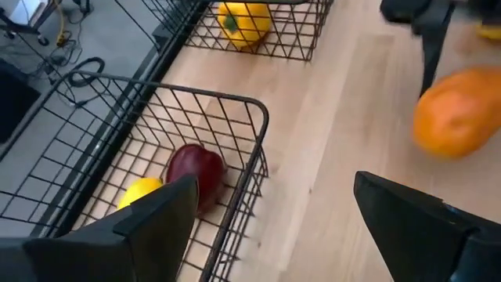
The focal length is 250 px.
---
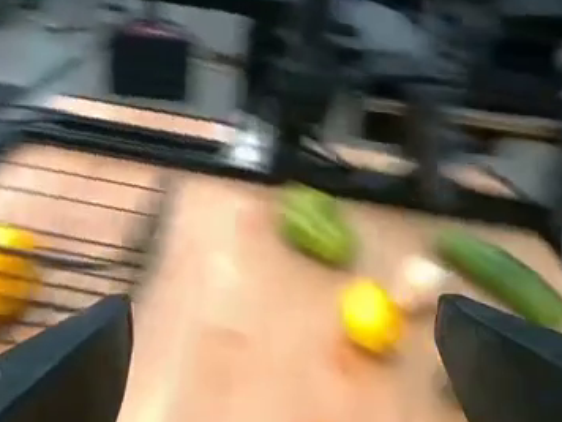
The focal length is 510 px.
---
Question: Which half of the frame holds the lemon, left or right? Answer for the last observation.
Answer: Right.

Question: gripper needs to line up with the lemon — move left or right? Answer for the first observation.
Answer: Left.

